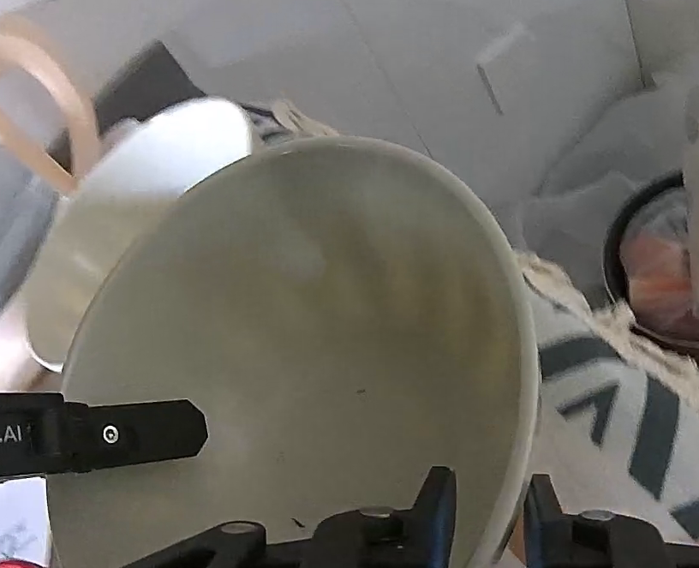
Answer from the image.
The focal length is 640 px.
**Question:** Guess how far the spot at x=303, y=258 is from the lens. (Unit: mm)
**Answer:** Looking through the camera, the spot at x=303, y=258 is about 190 millimetres away.

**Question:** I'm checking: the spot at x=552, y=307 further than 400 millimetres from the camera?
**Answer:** no

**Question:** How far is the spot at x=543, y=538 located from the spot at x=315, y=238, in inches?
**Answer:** Taking depth into account, the spot at x=543, y=538 and the spot at x=315, y=238 are 4.5 inches apart.

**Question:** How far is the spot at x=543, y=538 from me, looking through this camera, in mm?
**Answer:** The camera sees the spot at x=543, y=538 at a depth of 92 millimetres.

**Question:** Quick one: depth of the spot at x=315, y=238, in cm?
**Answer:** The camera sees the spot at x=315, y=238 at a depth of 18.5 centimetres.

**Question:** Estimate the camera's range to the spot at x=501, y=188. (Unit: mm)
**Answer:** The spot at x=501, y=188 appears at a camera distance of 837 millimetres.

